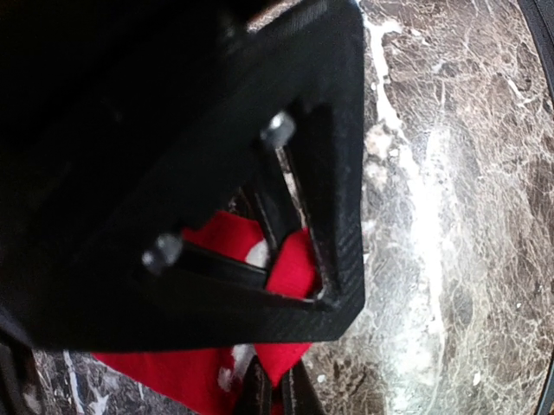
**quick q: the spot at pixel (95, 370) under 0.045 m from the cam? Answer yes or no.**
No.

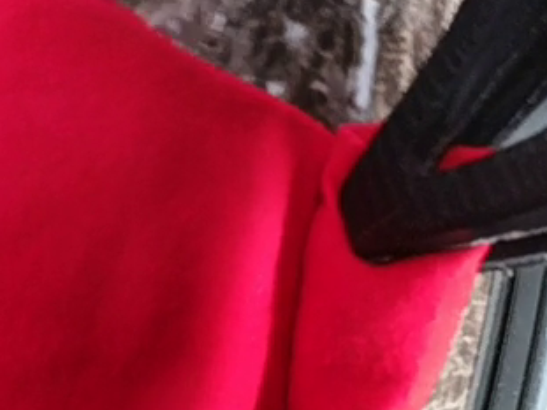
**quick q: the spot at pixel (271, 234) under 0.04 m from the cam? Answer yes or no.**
No.

